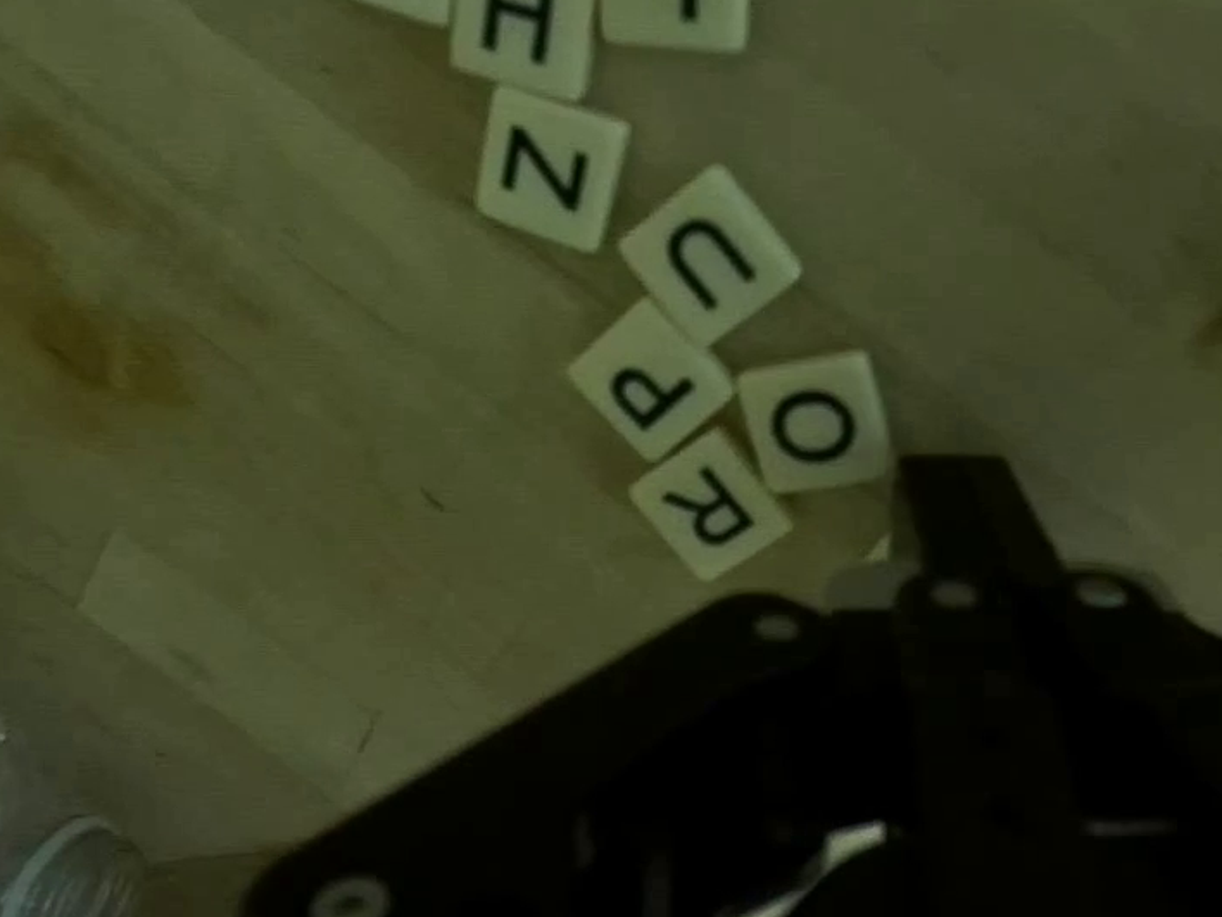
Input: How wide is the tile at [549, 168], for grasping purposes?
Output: I'd put it at 1.9 centimeters.
